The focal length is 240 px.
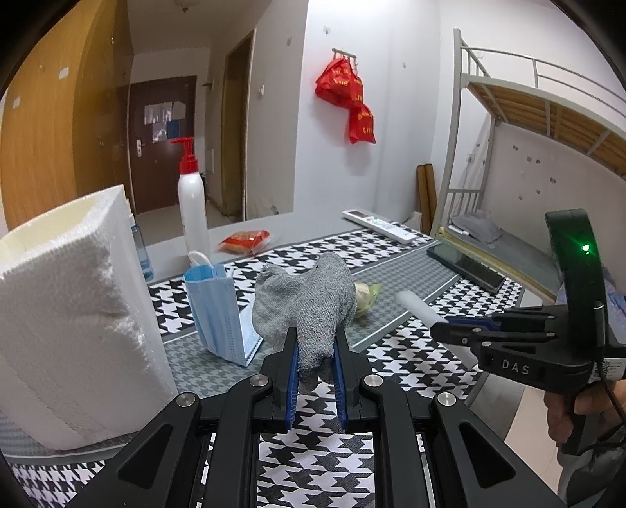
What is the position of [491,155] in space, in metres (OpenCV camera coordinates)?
(1.610, -1.065, 1.563)

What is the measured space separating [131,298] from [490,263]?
4.992ft

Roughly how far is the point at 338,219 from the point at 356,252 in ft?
0.577

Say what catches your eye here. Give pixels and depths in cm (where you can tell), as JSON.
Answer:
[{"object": "white foam box", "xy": [71, 313]}, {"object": "table", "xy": [411, 352], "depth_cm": 23.3}, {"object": "grey knit glove", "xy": [305, 301], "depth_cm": 11.9}]

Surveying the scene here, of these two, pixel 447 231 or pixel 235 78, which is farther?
pixel 235 78

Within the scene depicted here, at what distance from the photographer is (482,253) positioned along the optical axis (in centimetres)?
118.3

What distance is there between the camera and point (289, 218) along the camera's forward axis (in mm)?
557

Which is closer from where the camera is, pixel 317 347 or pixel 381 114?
pixel 317 347

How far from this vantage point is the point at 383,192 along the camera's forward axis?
1889 millimetres

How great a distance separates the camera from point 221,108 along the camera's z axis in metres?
2.092

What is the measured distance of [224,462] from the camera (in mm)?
43

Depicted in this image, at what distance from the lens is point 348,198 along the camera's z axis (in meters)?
1.692

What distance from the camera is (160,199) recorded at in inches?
117.15

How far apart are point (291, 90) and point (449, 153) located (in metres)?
1.003

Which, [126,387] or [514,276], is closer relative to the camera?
[126,387]

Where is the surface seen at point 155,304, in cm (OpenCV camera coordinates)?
(-21.0, 4.3, 26.7)

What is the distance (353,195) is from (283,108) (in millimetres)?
804

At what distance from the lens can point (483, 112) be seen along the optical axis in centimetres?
142.4
